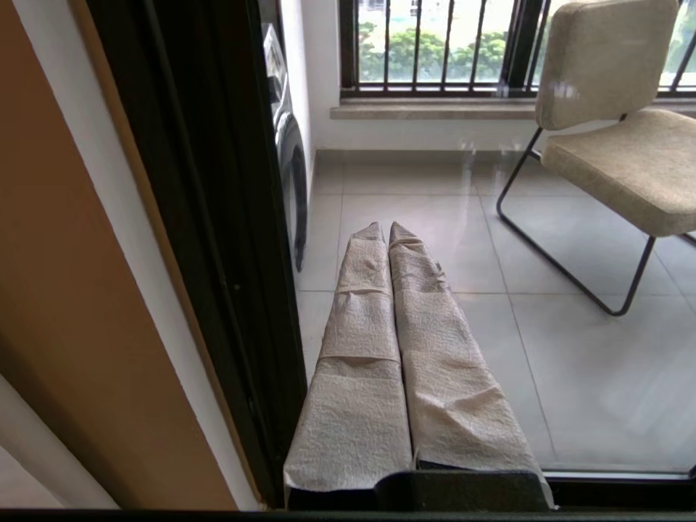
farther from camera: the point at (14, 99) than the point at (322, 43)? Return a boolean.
False
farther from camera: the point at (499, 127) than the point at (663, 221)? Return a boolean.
True
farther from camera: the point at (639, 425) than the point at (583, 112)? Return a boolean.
False
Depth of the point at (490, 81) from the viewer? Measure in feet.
6.3
